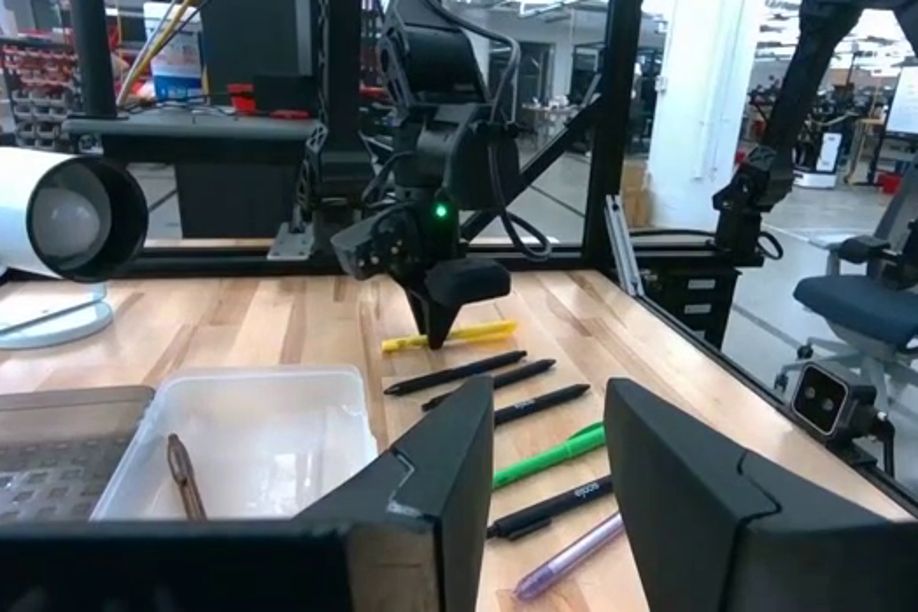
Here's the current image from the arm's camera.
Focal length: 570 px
Input: In the left-right direction, how far is the green pen at pixel <589, 439> from the fingers (meters)? Round it. Use signs: + is right.
Output: 0.06
Input: The black pen at pixel <526, 521> and the brown pen at pixel <181, 465>, which one is more close to the robot fingers?
Output: black pen
Input: In the wrist view, how should the gripper be shifted to sit in line with the purple pen at pixel <570, 558> (meters)? Round it. Positive means right and up.
Output: (0.03, -0.19)
Input: From the fingertips, how far forward (along the gripper axis) is the purple pen at pixel <570, 558> (meters)? Round it.
Output: 0.15
